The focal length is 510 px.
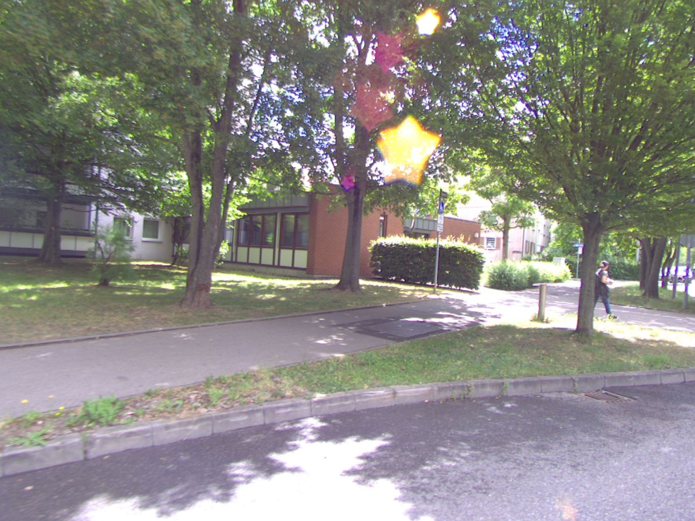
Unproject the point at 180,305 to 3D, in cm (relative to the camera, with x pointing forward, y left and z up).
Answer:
(965, 318, -83)

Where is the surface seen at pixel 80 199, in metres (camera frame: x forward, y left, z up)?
(23.39, 12.48, 2.72)

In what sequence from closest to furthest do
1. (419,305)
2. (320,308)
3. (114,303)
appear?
(114,303) → (320,308) → (419,305)

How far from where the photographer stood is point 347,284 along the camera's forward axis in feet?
50.9

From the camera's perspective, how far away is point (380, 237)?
21.6 meters

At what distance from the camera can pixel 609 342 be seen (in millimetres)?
9023

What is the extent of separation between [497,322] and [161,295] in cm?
747

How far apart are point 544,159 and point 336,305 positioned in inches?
225

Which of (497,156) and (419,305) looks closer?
(497,156)

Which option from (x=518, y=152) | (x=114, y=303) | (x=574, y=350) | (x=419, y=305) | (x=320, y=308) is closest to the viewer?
(x=574, y=350)

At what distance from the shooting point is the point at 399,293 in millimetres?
15502

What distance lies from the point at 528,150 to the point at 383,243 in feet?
43.4

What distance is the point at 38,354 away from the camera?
18.6ft

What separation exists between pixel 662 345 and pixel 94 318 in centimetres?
957

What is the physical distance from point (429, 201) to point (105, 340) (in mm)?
14441

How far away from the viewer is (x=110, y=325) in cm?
760

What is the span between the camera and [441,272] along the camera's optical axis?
19550mm

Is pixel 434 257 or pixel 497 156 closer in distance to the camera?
pixel 497 156

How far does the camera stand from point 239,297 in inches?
509

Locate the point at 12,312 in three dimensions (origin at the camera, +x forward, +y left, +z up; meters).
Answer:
(8.20, 5.52, -0.83)

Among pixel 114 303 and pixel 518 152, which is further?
pixel 114 303

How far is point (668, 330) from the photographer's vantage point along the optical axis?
446 inches

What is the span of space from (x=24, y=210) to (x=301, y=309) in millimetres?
22571
